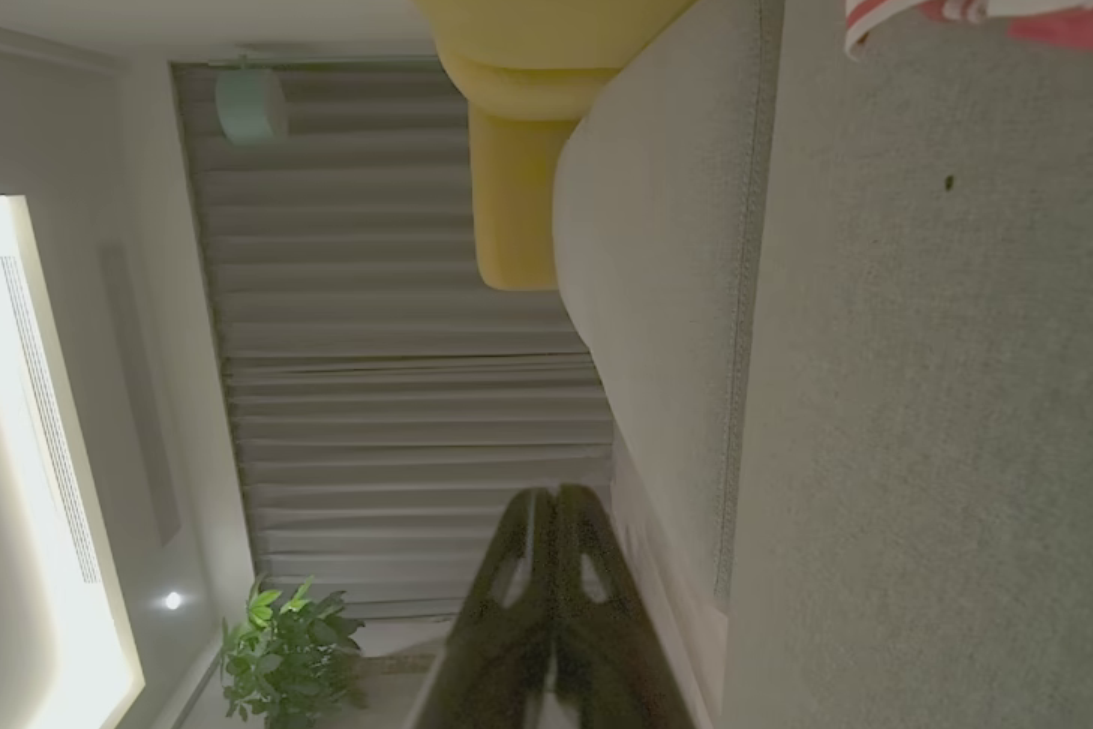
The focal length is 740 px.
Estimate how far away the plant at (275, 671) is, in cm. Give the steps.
Actual size: about 72.9 cm
Edges: (228, 709), (346, 616)
Apparent size = sqrt((346 - 228)^2 + (709 - 616)^2) = 150 px
Depth = focal length * actual size / apparent size = 740 * 72.9 / 150 = 359.6 cm
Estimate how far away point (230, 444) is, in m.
3.909
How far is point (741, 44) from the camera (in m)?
0.525
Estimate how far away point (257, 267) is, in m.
3.628
